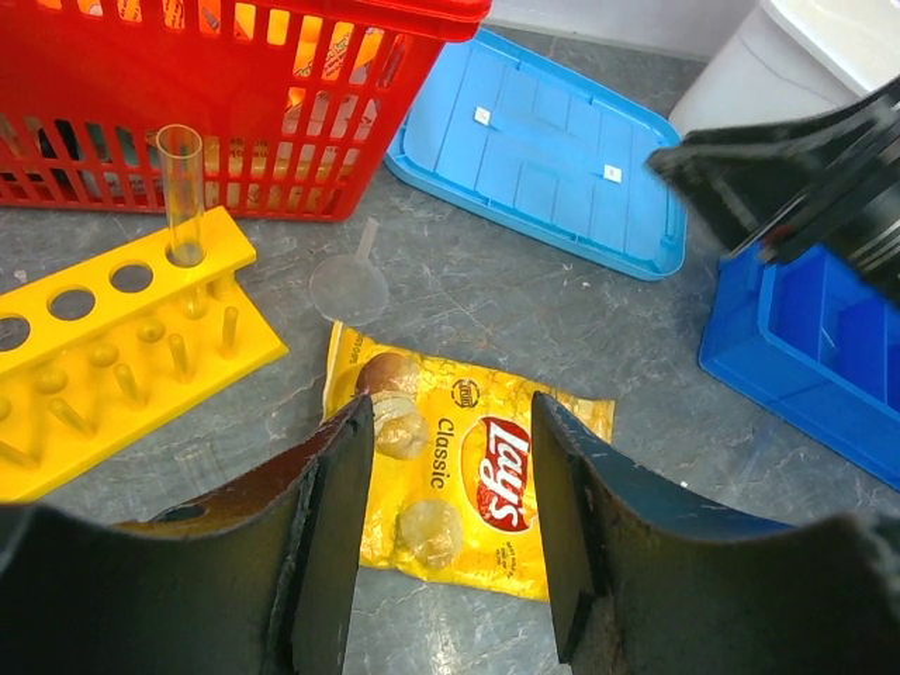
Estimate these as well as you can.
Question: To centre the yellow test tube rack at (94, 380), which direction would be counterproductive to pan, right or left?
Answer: Right.

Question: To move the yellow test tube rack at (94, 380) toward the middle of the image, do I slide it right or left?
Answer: Right.

